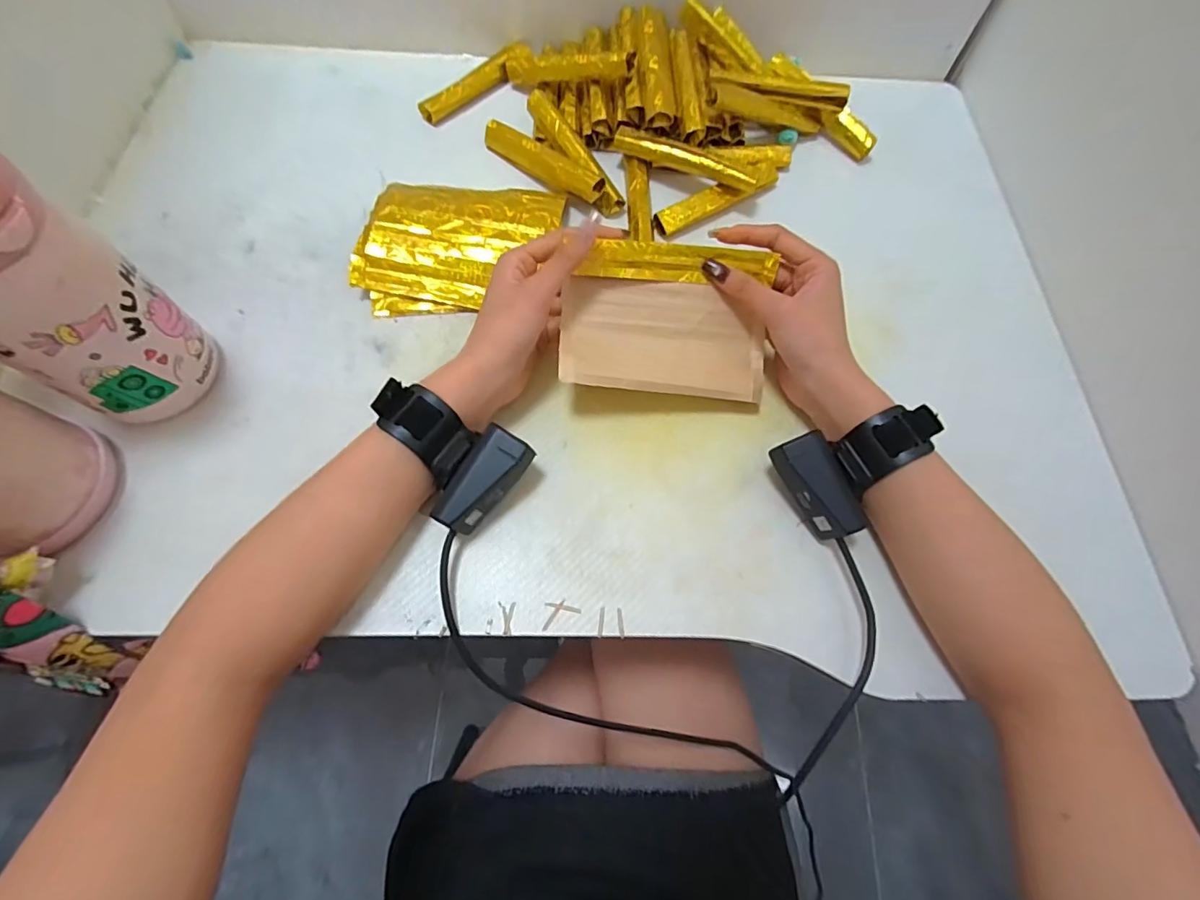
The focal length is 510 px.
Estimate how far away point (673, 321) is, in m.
0.35
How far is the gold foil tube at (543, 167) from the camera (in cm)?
45.1
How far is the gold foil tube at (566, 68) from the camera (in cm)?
47.6
